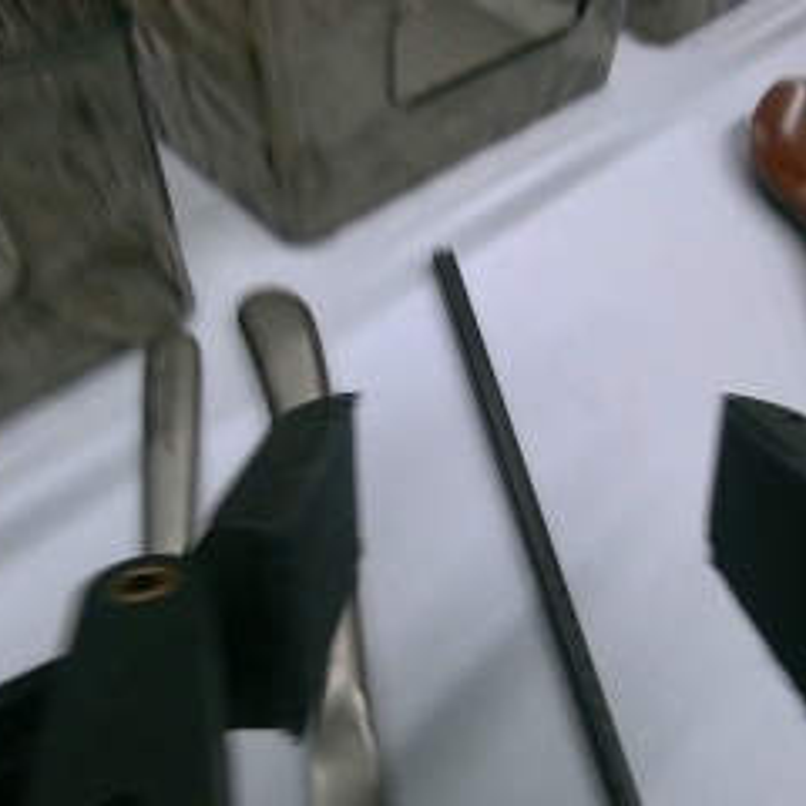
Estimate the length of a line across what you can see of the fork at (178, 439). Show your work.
True size ≈ 1.2 cm
Edge pixels: (146, 439), (199, 439)
Apparent size = 199 - 146 = 53 px
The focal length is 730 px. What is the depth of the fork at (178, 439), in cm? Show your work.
Depth = focal length × true size / apparent size = 730 × 1.2 / 53 = 16.5 cm
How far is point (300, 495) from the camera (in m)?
0.074
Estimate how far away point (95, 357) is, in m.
0.173
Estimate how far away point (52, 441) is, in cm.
16.5
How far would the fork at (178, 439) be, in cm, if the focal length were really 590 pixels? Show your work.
Depth = focal length × true size / apparent size = 590 × 1.2 / 53 = 13.4 cm
